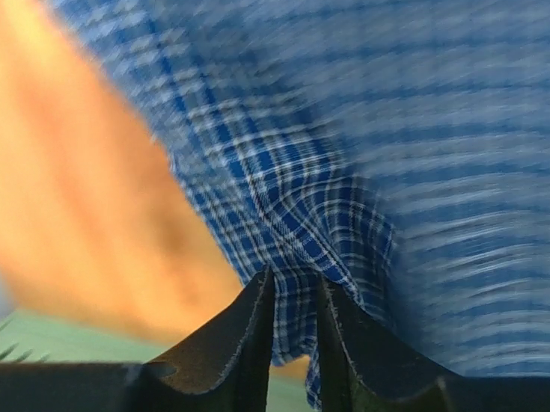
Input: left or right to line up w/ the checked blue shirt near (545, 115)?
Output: Right!
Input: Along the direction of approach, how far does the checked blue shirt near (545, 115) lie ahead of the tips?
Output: 0.007 m or so.
